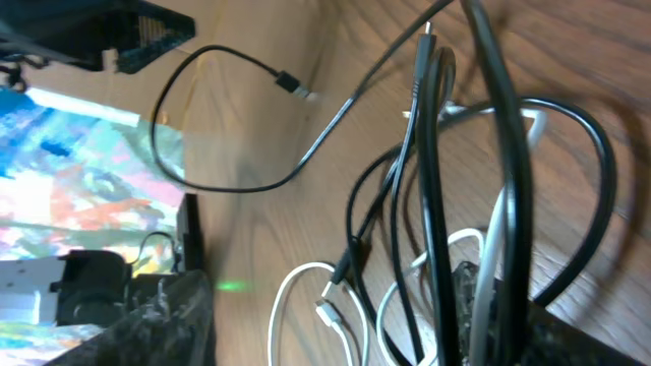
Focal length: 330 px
Operator: Checking: how far is the wood grain from my camera right now (mm)?
Robot: approximately 136 mm
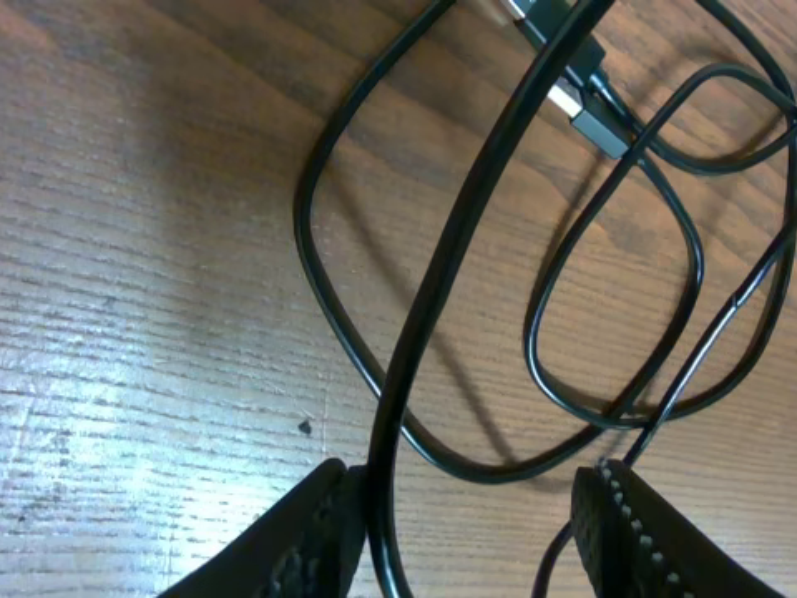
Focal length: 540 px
Operator: Checking: how far is the wood grain from my camera right now (mm)?
Robot: approximately 137 mm
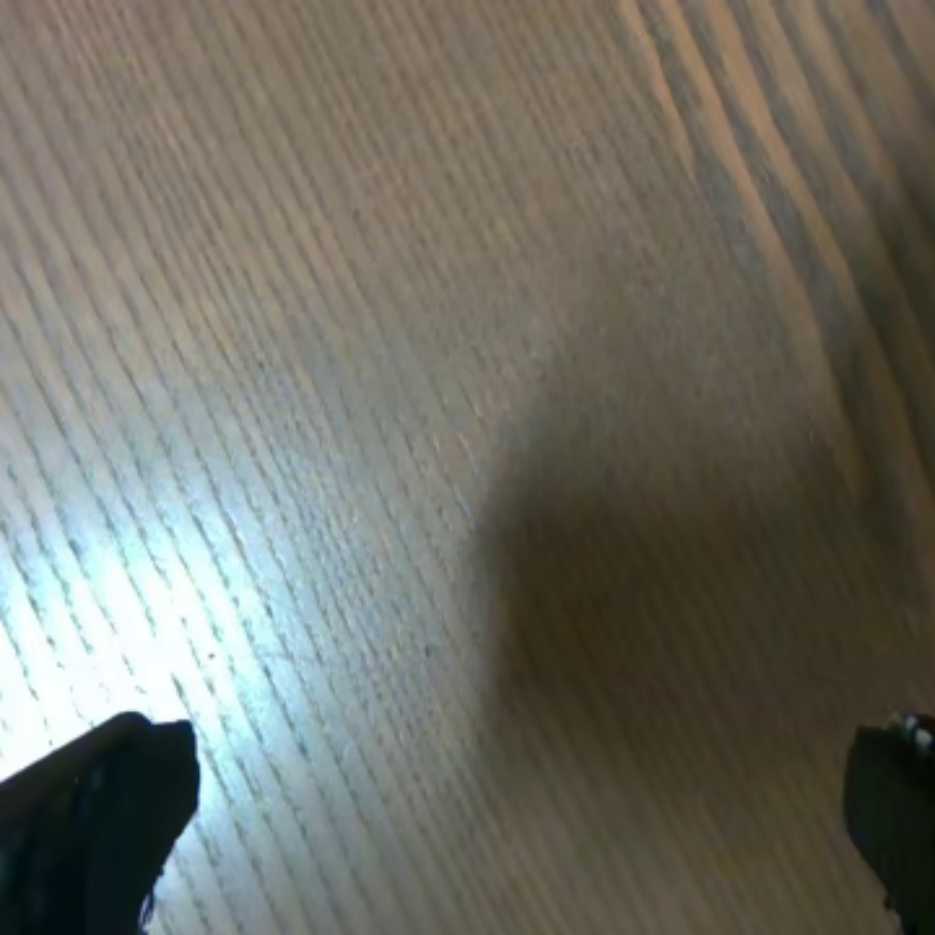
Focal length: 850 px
Operator: Checking: how far is the wood grain from my camera right now (mm)?
Robot: approximately 178 mm
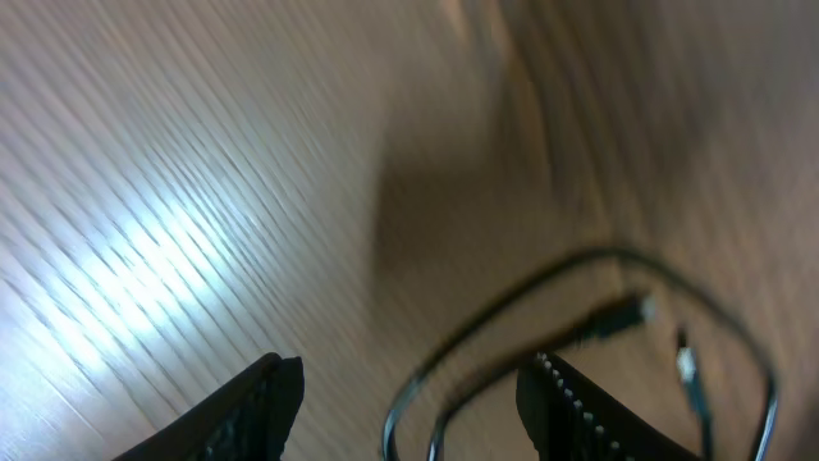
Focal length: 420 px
Operator: Checking: how far is the wood grain from my camera right now (mm)?
Robot: approximately 146 mm
